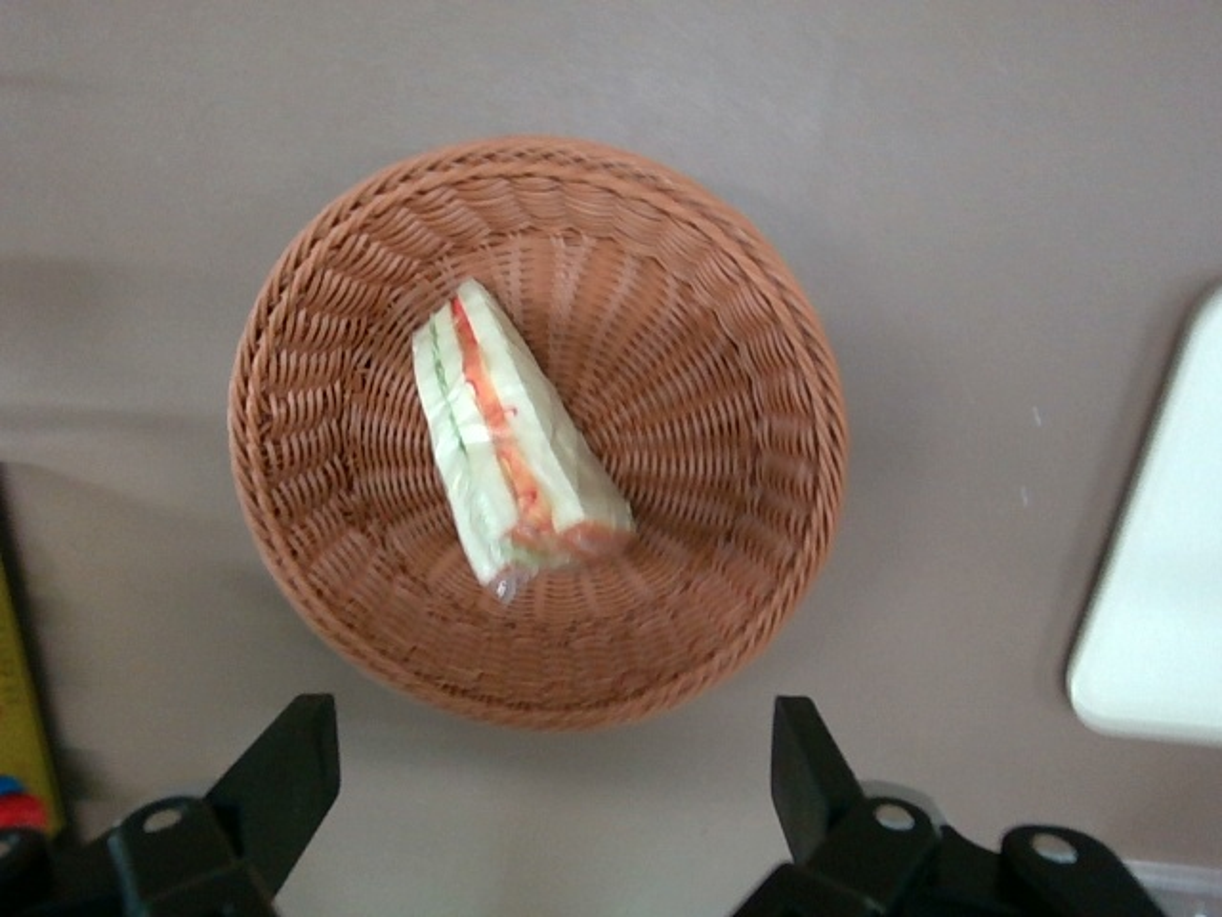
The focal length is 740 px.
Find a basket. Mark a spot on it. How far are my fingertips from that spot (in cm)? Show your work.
Where the fingertips would meet: pixel (561, 705), depth ≈ 16.3 cm
Basket: pixel (673, 329), depth ≈ 37.0 cm
Forward = object depth − fingertip depth = 37.0 − 16.3 = 20.7 cm
Right of the fingertips ≈ 4.0 cm
Down from the fingertips ≈ -12.2 cm
Straight-line distance = √(forward² + right² + down²) = √(20.7² + 4.0² + (-12.2)²) = 24.4 cm
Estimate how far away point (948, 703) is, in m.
0.45
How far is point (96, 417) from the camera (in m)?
0.41
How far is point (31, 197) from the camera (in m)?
0.37
